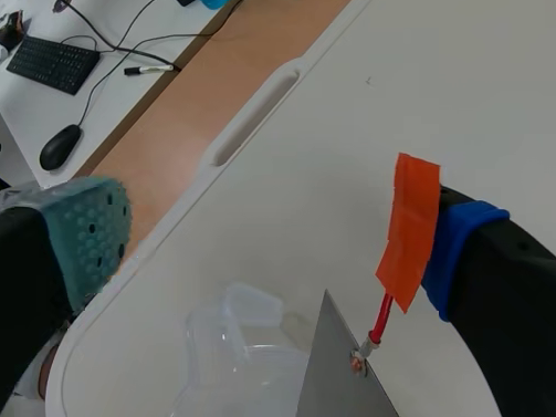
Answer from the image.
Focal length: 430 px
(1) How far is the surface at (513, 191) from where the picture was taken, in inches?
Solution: It's roughly 9 in from the lens.
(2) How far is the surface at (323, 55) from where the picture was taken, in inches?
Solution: It's roughly 14 in from the lens.
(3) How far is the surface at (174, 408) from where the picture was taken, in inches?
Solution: It's roughly 11 in from the lens.
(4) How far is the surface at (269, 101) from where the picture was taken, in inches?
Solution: It's roughly 15 in from the lens.
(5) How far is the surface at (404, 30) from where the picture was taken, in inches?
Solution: It's roughly 13 in from the lens.
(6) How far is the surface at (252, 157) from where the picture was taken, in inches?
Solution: It's roughly 13 in from the lens.
